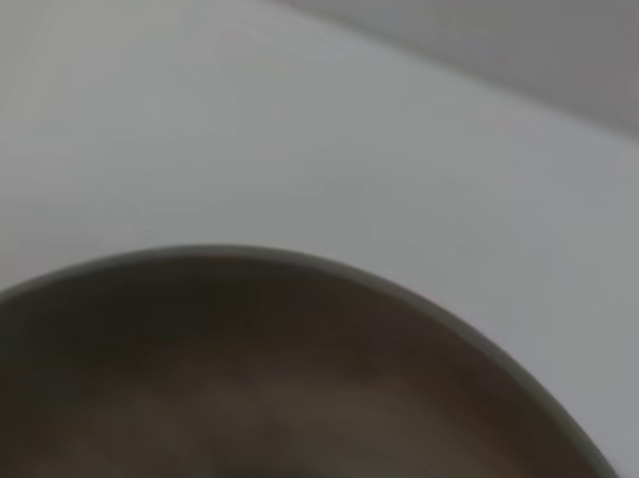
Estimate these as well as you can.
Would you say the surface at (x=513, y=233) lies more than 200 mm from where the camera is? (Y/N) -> Y
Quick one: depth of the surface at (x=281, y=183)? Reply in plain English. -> 387 mm from the camera.
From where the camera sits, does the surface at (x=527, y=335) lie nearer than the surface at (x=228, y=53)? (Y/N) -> Y
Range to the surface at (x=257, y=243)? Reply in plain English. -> 370 mm or so.
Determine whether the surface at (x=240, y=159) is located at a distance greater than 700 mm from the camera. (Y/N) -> N
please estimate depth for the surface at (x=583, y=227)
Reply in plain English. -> The camera is 384 mm from the surface at (x=583, y=227).
